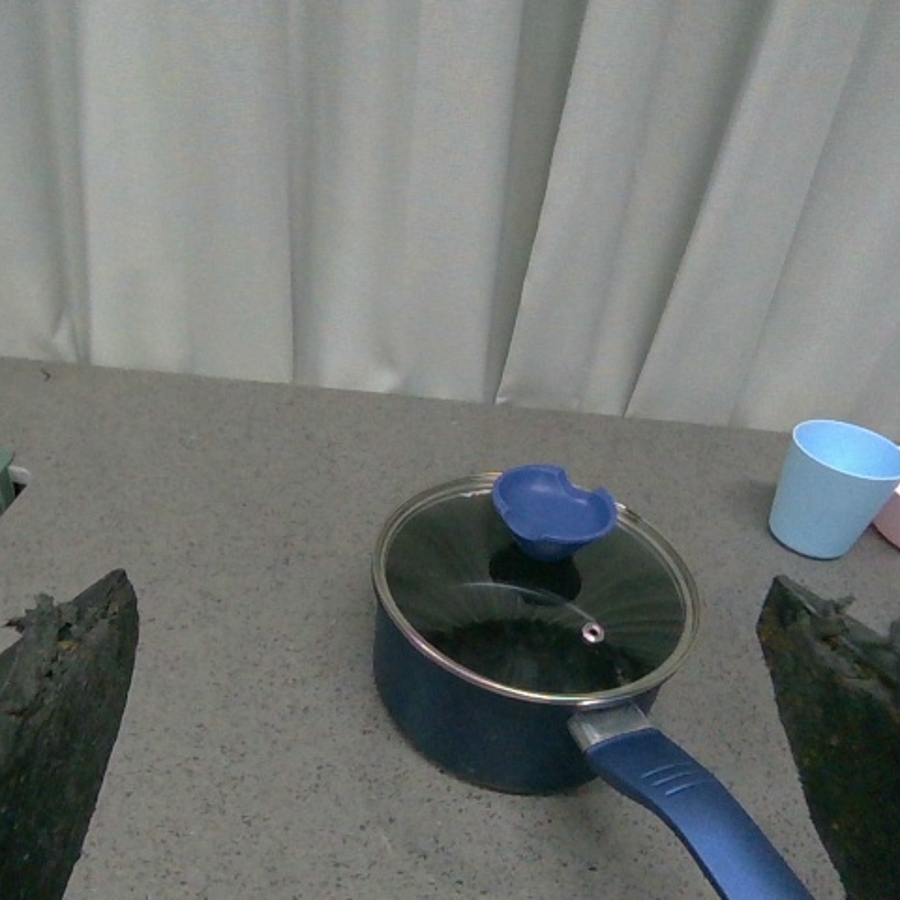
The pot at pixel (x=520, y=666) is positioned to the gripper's right.
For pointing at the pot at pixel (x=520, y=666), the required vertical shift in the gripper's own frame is down.
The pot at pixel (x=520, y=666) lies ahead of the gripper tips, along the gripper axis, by 0.182 meters.
